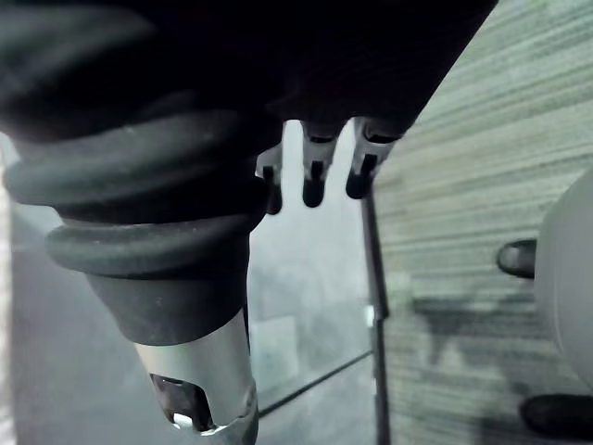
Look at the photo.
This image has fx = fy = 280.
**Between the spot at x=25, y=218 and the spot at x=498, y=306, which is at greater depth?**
the spot at x=498, y=306

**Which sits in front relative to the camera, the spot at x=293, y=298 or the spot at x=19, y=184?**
the spot at x=19, y=184

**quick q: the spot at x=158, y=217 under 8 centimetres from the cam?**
yes

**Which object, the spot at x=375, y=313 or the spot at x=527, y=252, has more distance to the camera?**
the spot at x=375, y=313

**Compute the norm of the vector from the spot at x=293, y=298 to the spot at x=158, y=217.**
approximately 41 centimetres

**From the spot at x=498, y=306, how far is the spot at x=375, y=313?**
approximately 23 centimetres

